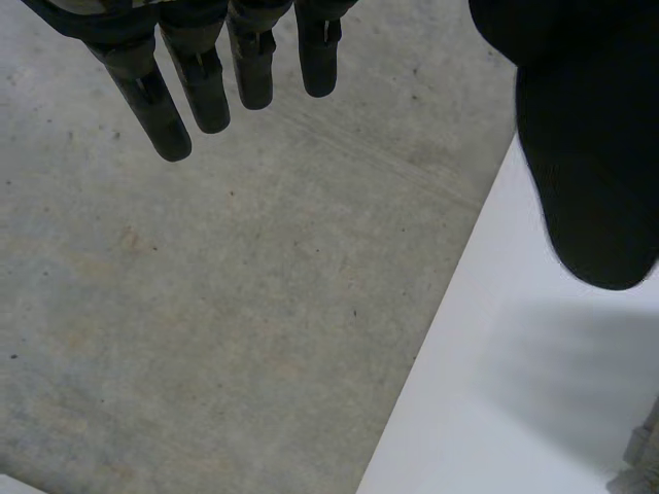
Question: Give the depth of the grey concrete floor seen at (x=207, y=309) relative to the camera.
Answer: Maybe 52.6 centimetres.

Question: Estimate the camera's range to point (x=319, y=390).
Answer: I'd say 52.9 centimetres.

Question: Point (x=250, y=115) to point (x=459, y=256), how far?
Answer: About 34.5 centimetres, straight-line.

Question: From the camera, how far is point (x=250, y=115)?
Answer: It's roughly 54.9 centimetres from the lens.

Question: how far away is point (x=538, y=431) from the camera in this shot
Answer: Estimated at 25.5 centimetres.

